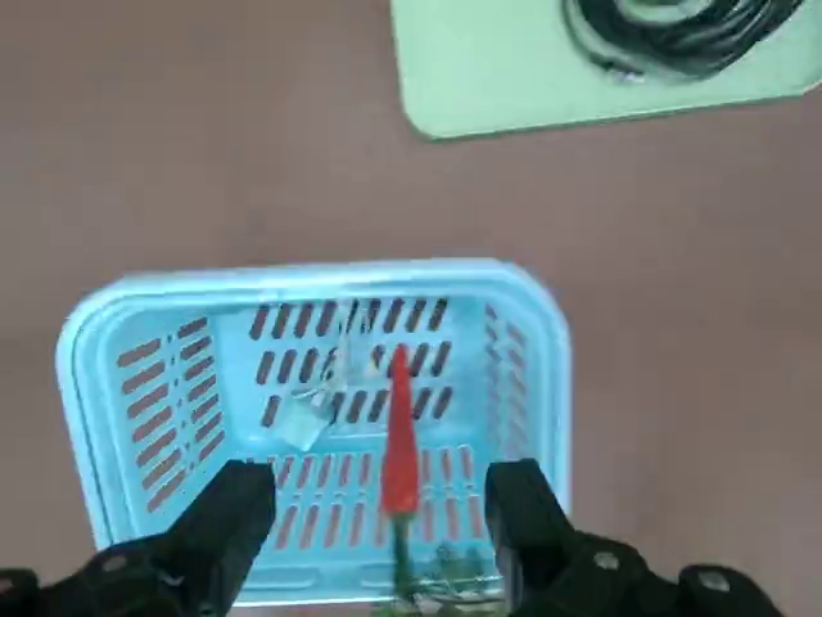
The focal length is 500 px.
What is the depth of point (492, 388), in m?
0.45
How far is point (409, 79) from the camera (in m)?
0.44
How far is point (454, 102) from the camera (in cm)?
44.1
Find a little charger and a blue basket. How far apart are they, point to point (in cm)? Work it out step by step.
Little charger: at (307, 419), depth: about 47.8 cm
Blue basket: at (320, 277), depth: about 29.8 cm
Gap in the image plane: about 13.2 cm
Depth gap = 47.8 - 29.8 = 18.0 cm
Straight-line distance = sqrt(gap in the image plane^2 + depth gap^2) = sqrt(13.2^2 + 18.0^2) = 22.3 cm
